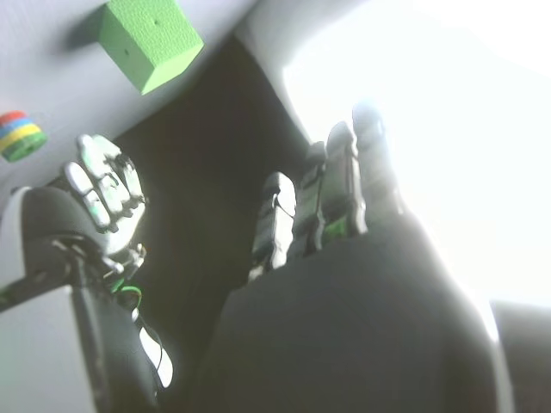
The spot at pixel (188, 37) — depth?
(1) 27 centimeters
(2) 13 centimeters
1
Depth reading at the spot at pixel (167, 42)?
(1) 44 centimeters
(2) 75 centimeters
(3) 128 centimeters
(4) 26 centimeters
4
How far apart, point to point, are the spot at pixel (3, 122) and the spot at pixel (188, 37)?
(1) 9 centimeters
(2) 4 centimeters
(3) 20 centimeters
3
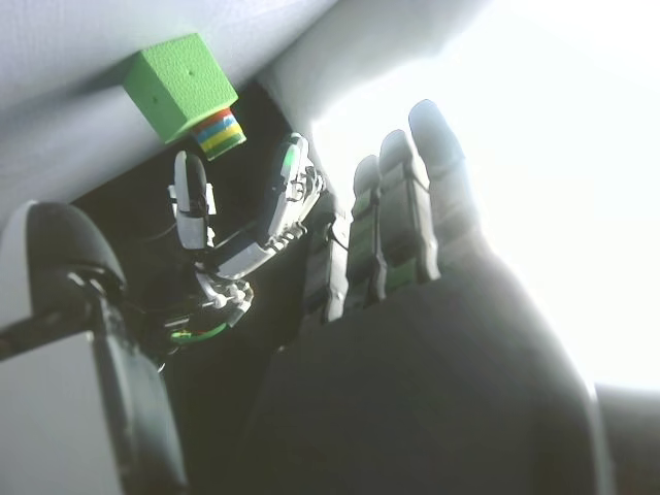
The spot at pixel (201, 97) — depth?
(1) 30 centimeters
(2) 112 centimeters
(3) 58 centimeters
1
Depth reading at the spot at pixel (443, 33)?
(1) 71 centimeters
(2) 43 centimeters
2
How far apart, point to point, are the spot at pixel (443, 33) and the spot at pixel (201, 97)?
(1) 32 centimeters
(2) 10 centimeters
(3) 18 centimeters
1
